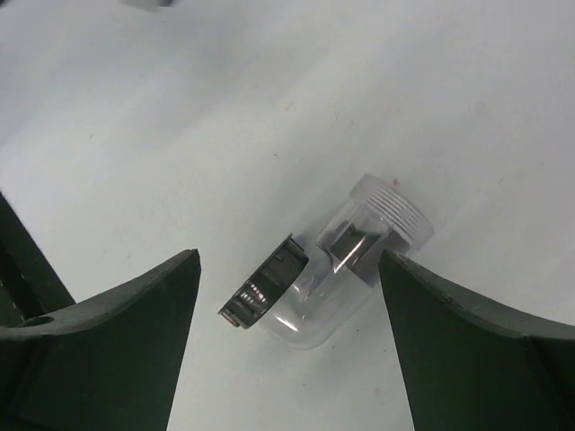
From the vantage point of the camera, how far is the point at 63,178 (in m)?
0.306

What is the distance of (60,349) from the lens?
62 millimetres

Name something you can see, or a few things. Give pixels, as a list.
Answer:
- dark ring [265, 289]

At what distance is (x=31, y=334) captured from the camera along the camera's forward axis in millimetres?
64

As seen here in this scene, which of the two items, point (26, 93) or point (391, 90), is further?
point (26, 93)

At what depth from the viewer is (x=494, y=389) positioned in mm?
67

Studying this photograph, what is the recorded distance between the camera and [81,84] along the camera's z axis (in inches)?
12.71

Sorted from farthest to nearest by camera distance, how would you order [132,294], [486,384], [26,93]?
1. [26,93]
2. [132,294]
3. [486,384]

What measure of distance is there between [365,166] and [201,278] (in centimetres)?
14.8

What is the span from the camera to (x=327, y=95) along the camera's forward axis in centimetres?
27.5

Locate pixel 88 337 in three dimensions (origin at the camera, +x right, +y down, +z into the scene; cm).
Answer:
(-4.1, 2.4, 7.0)

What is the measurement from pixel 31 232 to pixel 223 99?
7.97 inches

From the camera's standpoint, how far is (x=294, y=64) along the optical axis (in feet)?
0.938

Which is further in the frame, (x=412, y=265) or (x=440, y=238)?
(x=440, y=238)

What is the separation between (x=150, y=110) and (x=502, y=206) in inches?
11.28

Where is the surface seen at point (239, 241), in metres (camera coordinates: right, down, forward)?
(-0.039, 0.017, 0.266)

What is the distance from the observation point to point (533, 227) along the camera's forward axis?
9.06 inches

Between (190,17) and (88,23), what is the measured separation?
10.7 centimetres
